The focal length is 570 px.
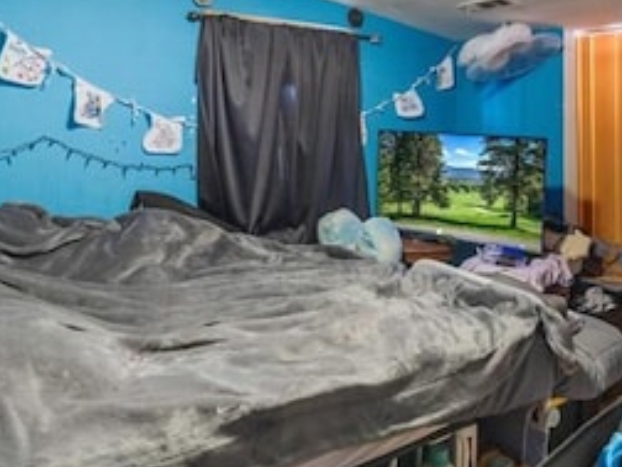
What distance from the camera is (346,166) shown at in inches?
129

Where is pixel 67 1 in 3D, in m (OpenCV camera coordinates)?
(-1.09, -1.08, 2.55)

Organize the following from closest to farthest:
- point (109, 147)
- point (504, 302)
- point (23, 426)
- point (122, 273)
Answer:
1. point (23, 426)
2. point (504, 302)
3. point (122, 273)
4. point (109, 147)

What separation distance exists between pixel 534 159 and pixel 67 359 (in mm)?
2271

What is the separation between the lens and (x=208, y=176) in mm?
2983

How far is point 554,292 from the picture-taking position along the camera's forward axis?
2.72m

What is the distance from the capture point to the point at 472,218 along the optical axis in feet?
9.91

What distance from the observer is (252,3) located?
2981 millimetres

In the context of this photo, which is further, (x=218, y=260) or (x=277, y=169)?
(x=277, y=169)

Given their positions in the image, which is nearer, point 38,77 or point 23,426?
point 23,426

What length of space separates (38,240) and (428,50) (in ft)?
8.46

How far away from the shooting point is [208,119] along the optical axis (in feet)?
9.59

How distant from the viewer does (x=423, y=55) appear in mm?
3582

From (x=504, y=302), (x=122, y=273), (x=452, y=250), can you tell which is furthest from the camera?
(x=452, y=250)

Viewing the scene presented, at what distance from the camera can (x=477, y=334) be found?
1693mm

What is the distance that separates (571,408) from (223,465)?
1.59m

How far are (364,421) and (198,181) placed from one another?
1.85 m

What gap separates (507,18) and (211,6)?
1.63 m

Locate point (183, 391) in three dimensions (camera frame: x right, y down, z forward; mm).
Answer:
(-266, 327, 1333)

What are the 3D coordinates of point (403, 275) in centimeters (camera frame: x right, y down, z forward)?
(36, 14, 216)

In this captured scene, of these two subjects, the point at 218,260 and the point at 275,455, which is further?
the point at 218,260

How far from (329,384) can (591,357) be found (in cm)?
111

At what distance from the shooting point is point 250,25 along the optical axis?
296cm
